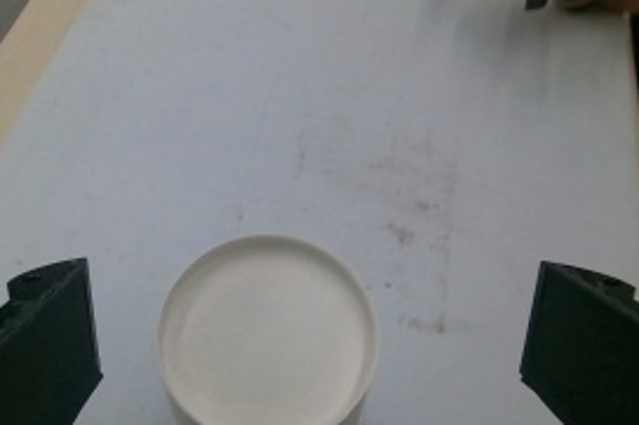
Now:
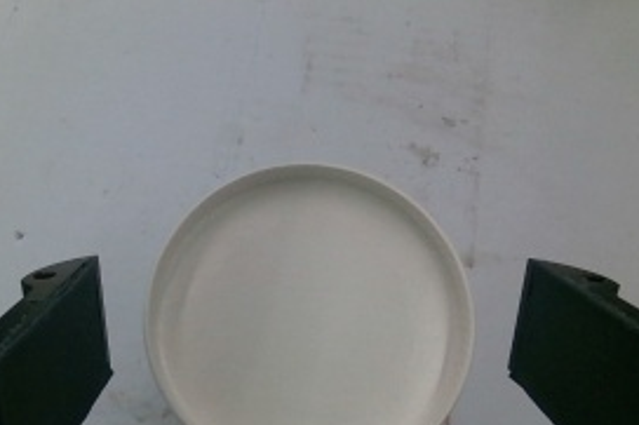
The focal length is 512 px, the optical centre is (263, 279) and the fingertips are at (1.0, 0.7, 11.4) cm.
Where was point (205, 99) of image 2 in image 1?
[212, 182]
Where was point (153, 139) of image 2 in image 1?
[165, 214]
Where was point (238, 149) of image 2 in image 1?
[238, 224]
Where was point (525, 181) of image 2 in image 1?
[489, 258]
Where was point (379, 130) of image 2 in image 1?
[361, 211]
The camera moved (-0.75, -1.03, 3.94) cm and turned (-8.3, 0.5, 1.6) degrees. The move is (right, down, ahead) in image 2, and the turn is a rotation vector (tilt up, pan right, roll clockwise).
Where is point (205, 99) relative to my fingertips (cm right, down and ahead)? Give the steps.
Match in image 1: (212, 182)
Lens distortion: small
Without the rotation = (212, 182) rotated by (8.3, -0.5, -1.6) degrees = (202, 104)
Disparity in y = 104 - 99 = 5 px, too small to triangulate
Estimated depth ≈ 34.1 cm
Right of the camera = (x - centre x) · depth / focal length = (205 - 263) · 34.1 / 512 = -3.9 cm
Down from the camera = (y - centre y) · depth / focal length = (99 - 279) · 34.1 / 512 = -12.0 cm
Offset = (right, down, depth) - fingertips = (-3.9, -12.0, 34.1) - (1.0, 0.7, 11.4) = (-4.9, -12.7, 22.7) cm
Between the fingers? no
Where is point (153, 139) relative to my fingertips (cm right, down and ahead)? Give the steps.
Match in image 1: (165, 214)
Lens distortion: small
Without the rotation = (165, 214) rotated by (8.3, -0.5, -1.6) degrees = (155, 139)
Disparity in x = 155 - 153 = 2 px, too small to triangulate
Estimated depth ≈ 33.3 cm
Right of the camera = (x - centre x) · depth / focal length = (153 - 263) · 33.3 / 512 = -7.2 cm
Down from the camera = (y - centre y) · depth / focal length = (139 - 279) · 33.3 / 512 = -9.1 cm
Offset = (right, down, depth) - fingertips = (-7.2, -9.1, 33.3) - (1.0, 0.7, 11.4) = (-8.2, -9.8, 21.9) cm
Between the fingers? no
